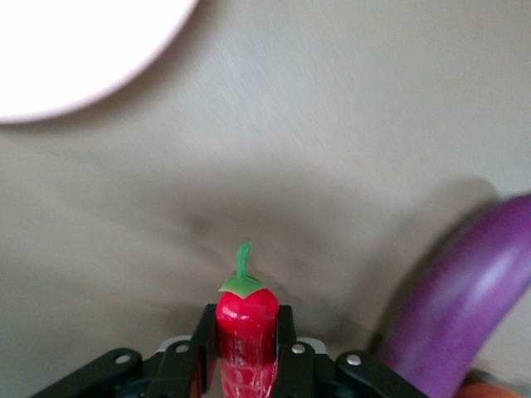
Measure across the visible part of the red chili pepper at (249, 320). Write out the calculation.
Actual size ≈ 2.7 cm
Edge pixels: (216, 320), (278, 320)
Apparent size = 278 - 216 = 62 px
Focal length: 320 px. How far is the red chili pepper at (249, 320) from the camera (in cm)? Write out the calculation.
Distance = focal length * actual size / apparent size = 320 * 2.7 / 62 = 13.9 cm
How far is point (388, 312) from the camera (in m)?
0.190
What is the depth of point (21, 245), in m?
0.168
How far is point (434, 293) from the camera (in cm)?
16.4
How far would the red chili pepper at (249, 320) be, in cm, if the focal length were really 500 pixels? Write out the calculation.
Distance = focal length * actual size / apparent size = 500 * 2.7 / 62 = 21.8 cm
